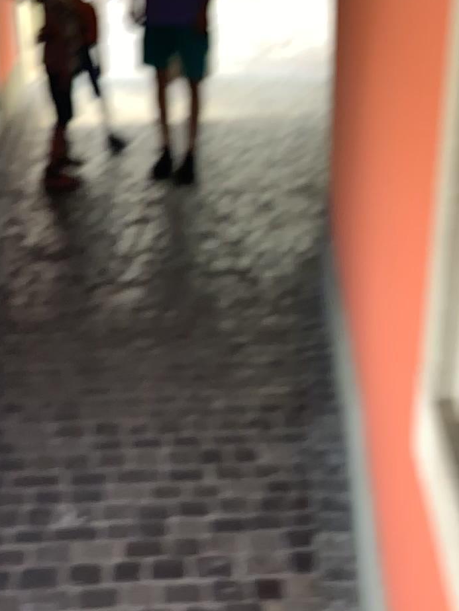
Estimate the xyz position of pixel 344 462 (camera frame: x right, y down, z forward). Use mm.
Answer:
(321, 443, 2991)

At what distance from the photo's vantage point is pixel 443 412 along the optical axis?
133cm

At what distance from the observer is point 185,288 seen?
14.3 feet

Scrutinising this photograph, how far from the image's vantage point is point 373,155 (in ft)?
8.92

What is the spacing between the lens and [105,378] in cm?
353

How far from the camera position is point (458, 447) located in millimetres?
1273

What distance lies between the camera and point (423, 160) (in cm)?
167

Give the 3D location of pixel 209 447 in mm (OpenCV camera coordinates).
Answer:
(-57, 412, 3084)

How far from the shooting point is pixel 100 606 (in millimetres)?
2389

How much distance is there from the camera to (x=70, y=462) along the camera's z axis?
3.00m

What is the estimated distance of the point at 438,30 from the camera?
1434mm

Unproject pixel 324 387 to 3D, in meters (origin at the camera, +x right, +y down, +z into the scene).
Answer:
(0.31, 0.27, 3.46)
